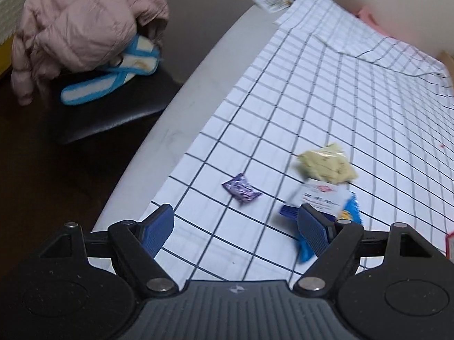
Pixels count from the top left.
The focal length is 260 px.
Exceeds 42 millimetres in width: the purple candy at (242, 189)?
no

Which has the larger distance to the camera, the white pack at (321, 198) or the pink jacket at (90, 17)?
pink jacket

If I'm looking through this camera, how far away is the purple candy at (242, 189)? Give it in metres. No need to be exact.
0.29

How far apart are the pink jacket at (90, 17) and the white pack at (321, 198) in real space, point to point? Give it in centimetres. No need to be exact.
76

